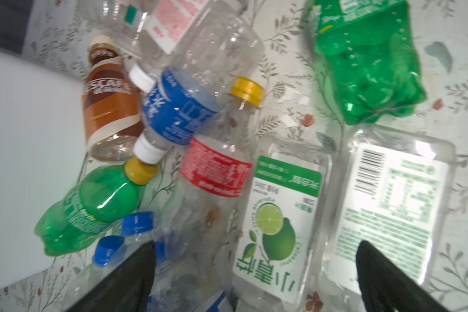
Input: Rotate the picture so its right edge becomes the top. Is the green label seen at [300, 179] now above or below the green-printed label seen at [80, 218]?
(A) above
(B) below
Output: (A)
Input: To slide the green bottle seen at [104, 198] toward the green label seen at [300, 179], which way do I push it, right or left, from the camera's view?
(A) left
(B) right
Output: (B)
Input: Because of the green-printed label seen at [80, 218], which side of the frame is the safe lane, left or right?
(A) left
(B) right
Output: (B)
